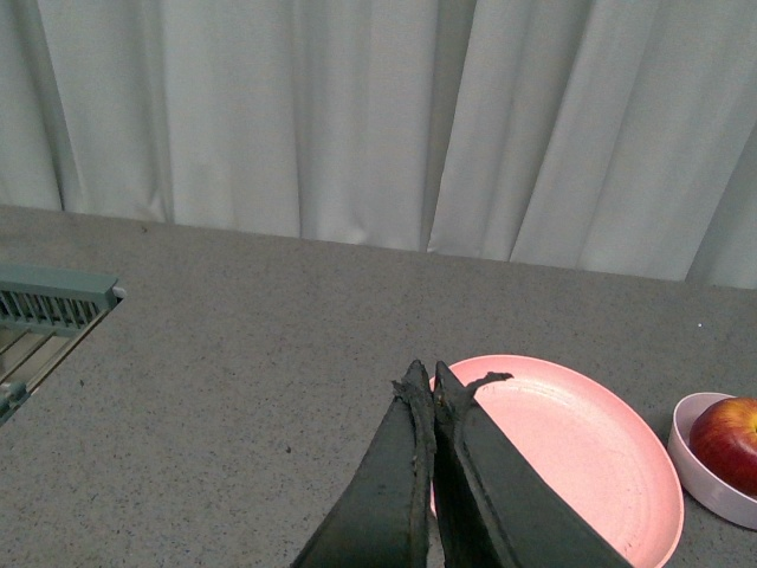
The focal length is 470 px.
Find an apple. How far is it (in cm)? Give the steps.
Pixel: (724, 434)
Endpoints: (723, 400), (723, 481)
Apparent span = 481 - 400 = 81 px
True span ≈ 6.6 cm
Distance = focal length · true span / apparent span = 470 · 6.6 / 81 = 38.3 cm
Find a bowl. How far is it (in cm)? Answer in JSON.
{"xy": [726, 502], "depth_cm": 37.3}
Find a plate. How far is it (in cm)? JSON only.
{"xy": [589, 446], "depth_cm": 43.0}
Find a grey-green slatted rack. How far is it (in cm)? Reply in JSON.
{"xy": [51, 307], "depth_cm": 62.5}
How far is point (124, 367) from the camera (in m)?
0.487
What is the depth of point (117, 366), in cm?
48.8
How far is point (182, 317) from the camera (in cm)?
56.0
